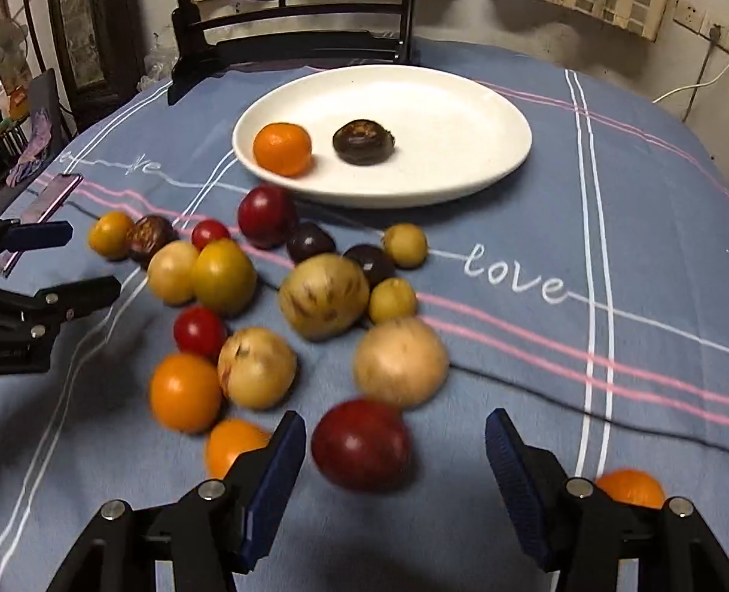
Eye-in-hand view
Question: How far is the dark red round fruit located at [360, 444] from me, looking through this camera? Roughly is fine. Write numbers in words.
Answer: Thirteen centimetres.

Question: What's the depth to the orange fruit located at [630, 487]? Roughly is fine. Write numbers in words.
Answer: Eleven centimetres.

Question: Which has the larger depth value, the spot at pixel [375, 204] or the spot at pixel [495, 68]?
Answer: The spot at pixel [495, 68].

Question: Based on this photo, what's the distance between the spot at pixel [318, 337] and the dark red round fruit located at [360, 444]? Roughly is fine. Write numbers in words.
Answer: Seven centimetres.

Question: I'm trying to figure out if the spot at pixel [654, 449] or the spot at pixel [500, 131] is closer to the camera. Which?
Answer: The spot at pixel [654, 449].

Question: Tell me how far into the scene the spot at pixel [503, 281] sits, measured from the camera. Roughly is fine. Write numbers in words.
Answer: Twenty-one centimetres.

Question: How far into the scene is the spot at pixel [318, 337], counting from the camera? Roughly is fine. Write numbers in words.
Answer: Nineteen centimetres.

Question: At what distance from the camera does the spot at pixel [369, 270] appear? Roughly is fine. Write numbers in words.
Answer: Twenty centimetres.

